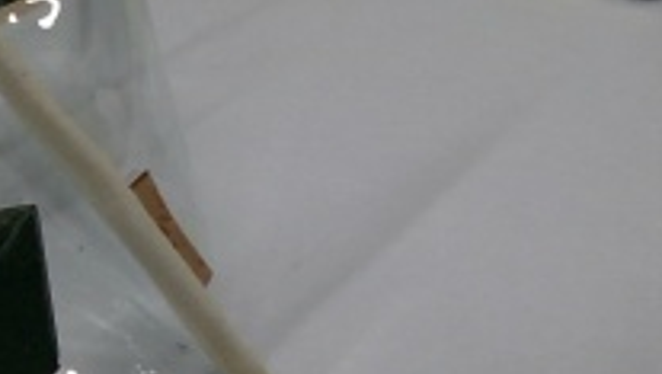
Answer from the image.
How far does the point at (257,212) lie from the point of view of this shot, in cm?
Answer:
The depth of the point at (257,212) is 23 centimetres.
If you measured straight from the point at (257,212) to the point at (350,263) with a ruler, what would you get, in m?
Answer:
The actual distance between the point at (257,212) and the point at (350,263) is close to 0.04 metres.
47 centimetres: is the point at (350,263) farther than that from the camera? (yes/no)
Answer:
no
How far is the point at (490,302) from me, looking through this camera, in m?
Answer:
Measured from the camera, the point at (490,302) is 0.18 metres away.
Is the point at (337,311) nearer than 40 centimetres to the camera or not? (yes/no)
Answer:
yes
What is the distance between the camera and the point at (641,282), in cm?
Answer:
The depth of the point at (641,282) is 18 centimetres.
